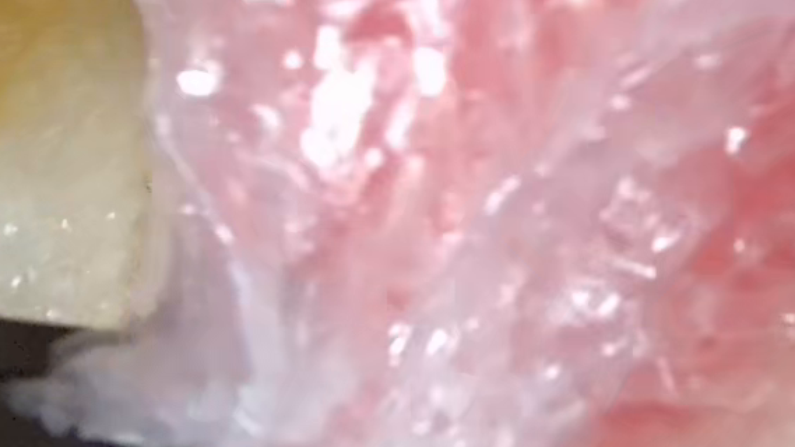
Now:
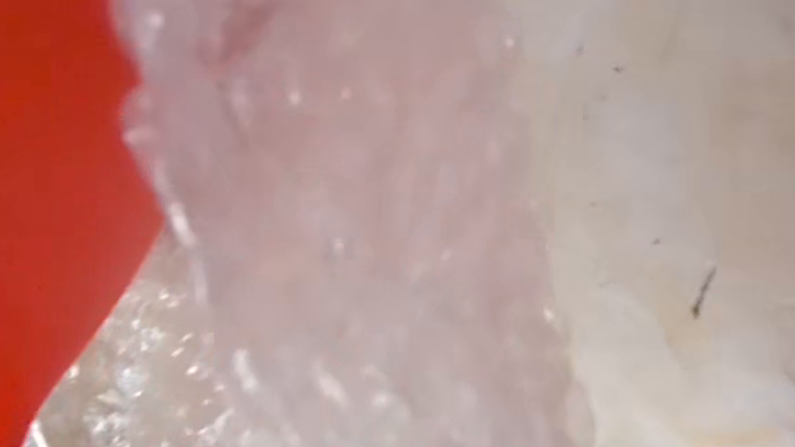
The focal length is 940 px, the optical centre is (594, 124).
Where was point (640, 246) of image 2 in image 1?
out of view
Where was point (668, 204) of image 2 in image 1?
out of view
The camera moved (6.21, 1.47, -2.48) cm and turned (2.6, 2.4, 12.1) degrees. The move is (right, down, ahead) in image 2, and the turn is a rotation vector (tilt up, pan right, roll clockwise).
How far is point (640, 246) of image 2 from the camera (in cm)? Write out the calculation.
Same point in image 1: out of view, so can't triangulate
Depth ≈ 15.1 cm
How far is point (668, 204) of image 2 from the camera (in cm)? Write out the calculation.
Same point in image 1: out of view, so can't triangulate
Depth ≈ 14.8 cm
